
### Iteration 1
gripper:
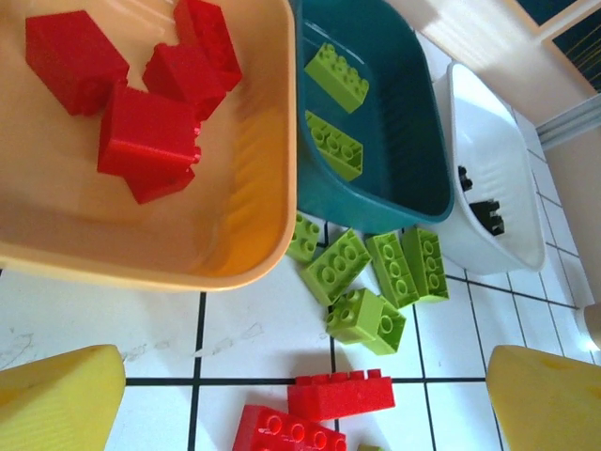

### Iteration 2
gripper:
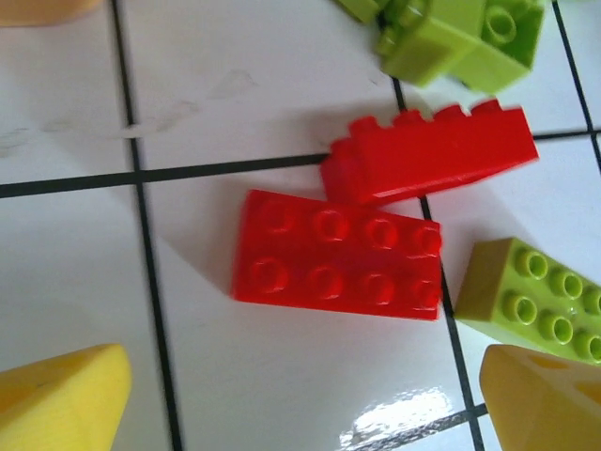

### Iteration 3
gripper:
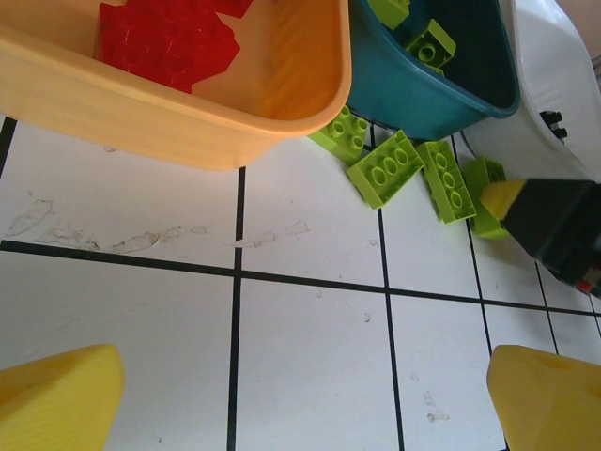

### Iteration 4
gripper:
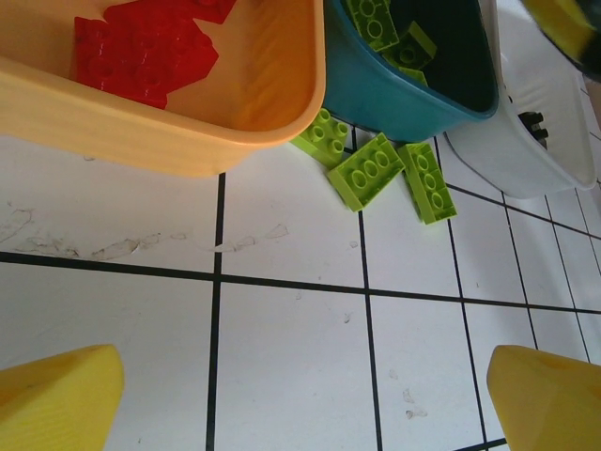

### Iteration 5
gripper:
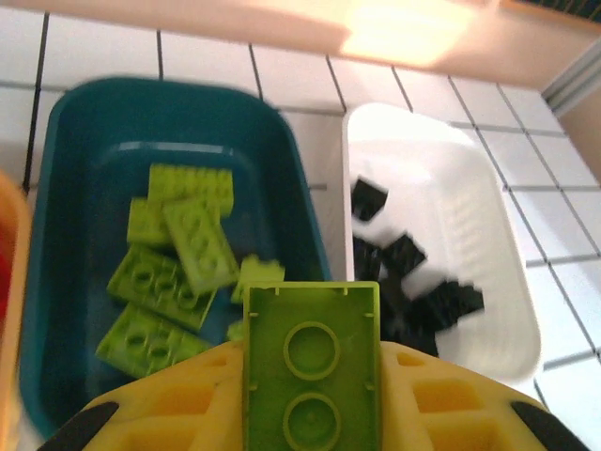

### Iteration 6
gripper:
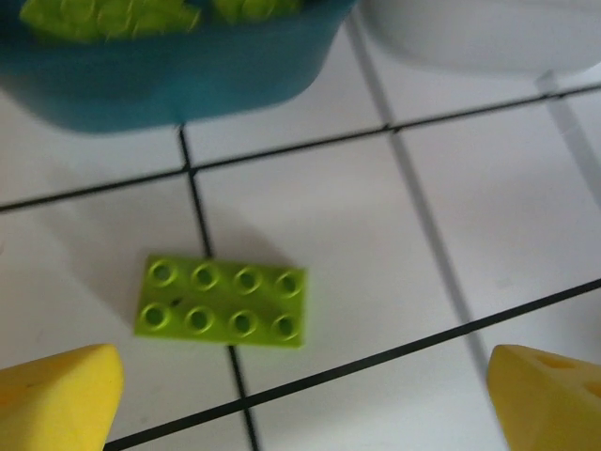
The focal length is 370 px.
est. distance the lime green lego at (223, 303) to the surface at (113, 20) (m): 0.130
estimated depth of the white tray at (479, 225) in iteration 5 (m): 0.354
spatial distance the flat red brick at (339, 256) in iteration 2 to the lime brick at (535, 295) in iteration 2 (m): 0.074
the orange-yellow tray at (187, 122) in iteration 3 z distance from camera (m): 0.129
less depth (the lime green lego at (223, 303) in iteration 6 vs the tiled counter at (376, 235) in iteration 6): lime green lego
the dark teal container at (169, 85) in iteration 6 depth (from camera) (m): 0.128
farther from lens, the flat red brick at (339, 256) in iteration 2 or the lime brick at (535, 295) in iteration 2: lime brick
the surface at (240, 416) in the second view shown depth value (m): 0.112
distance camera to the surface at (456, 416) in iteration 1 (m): 0.319
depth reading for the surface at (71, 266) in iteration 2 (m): 0.106
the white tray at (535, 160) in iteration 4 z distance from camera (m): 0.308
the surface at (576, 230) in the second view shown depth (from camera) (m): 0.161
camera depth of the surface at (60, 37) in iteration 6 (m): 0.154
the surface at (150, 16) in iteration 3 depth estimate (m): 0.173
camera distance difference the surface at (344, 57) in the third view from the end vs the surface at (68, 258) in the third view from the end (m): 0.057
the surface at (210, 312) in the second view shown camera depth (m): 0.115
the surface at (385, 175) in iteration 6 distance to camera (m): 0.177
